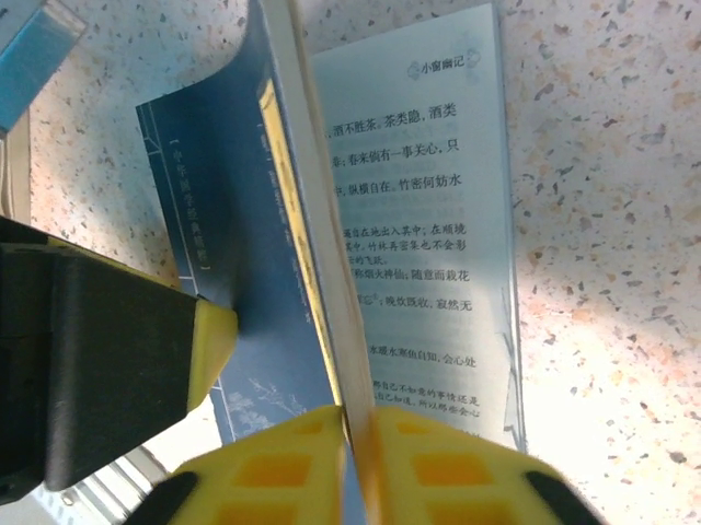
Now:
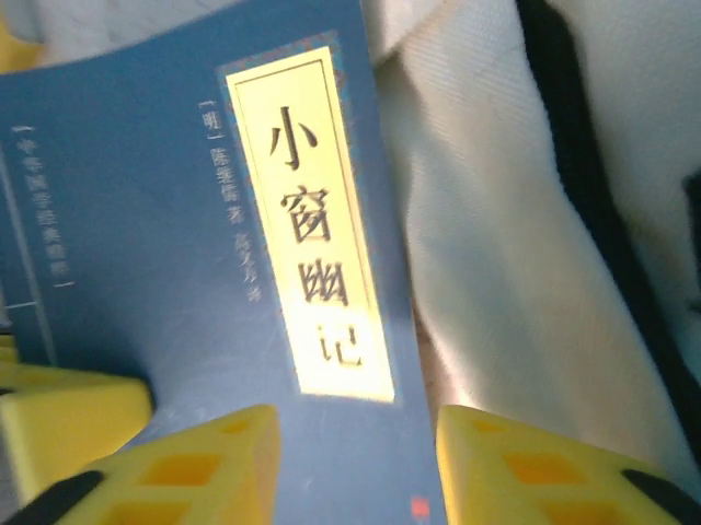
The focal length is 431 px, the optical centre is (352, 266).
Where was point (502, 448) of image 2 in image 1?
on the gripper
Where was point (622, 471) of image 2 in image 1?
on the gripper
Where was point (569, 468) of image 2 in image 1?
on the gripper
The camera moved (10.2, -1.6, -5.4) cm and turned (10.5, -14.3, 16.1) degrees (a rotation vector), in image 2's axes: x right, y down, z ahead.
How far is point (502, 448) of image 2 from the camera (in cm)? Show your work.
Same point in image 1: it moves with the camera, so can't triangulate
Depth ≈ 7.0 cm
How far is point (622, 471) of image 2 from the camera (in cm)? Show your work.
Same point in image 1: it moves with the camera, so can't triangulate
Depth ≈ 6.2 cm
